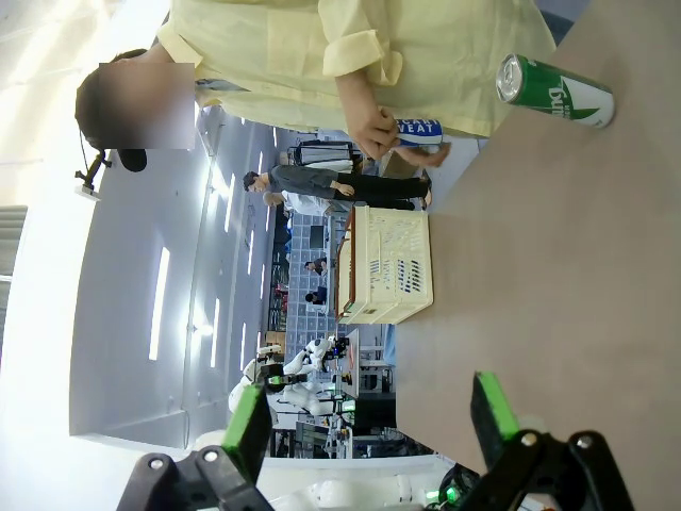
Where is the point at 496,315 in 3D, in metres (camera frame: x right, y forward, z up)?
(0.261, 0.609, -0.086)

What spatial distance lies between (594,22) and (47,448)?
9.050 ft

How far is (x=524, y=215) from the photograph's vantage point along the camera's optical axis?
52.9 cm

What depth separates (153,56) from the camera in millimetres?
631

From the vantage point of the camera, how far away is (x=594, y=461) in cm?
7.6

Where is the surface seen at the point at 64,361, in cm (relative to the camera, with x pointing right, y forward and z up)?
(-165.6, 183.3, -58.0)

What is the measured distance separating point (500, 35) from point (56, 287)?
8.345 ft

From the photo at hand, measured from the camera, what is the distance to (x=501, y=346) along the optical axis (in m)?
0.582

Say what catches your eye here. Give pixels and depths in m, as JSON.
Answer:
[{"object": "blue can", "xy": [417, 128], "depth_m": 0.632}]

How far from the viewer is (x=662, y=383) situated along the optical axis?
252 mm

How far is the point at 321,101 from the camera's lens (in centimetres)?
67.9

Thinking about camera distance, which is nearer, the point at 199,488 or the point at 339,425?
the point at 199,488

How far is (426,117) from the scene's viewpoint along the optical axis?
70.0 cm

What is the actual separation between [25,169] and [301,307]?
13.649 ft

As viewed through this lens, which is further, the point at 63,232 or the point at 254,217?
the point at 254,217

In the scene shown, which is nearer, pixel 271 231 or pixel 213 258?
pixel 213 258

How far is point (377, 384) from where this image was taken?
3728 mm

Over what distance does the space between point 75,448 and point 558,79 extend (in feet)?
8.173
